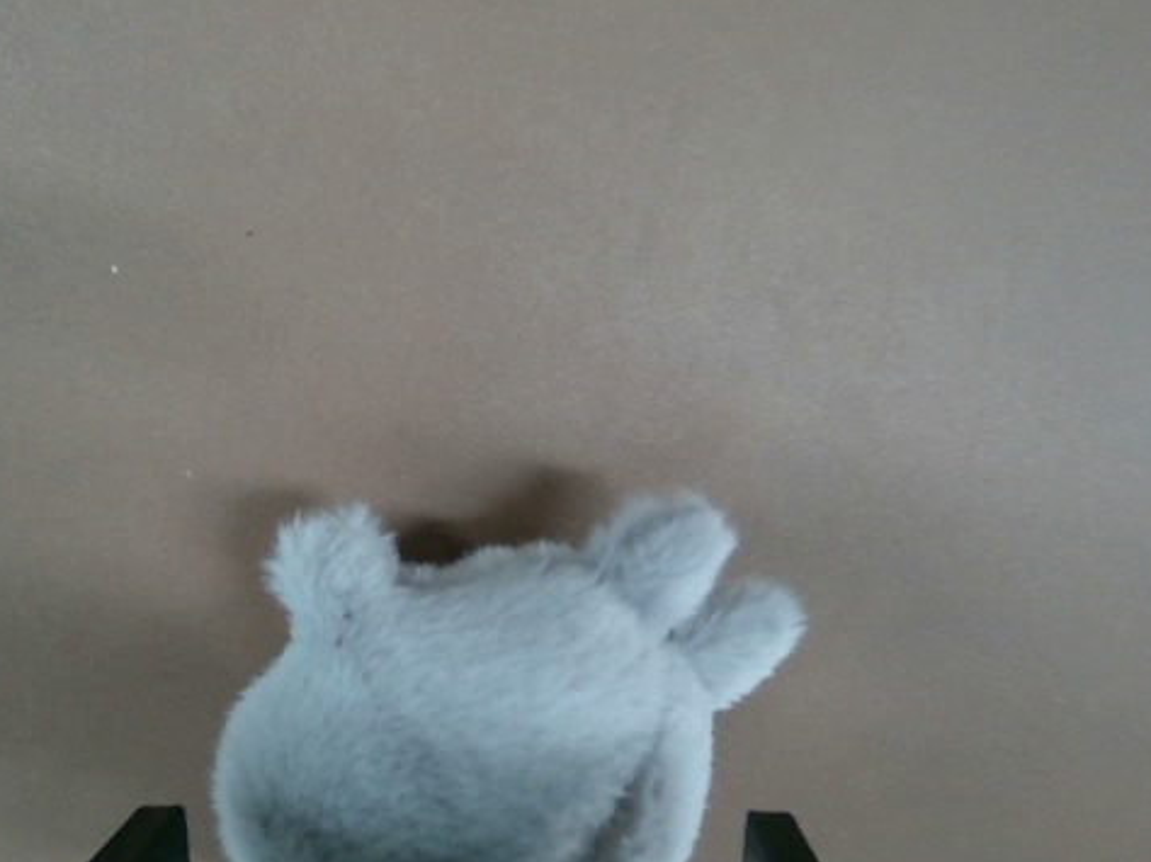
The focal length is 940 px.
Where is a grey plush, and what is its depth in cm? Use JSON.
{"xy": [469, 802], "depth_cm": 14.6}
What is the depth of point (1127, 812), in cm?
25.2
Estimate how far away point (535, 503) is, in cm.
19.9
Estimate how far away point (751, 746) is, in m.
0.224
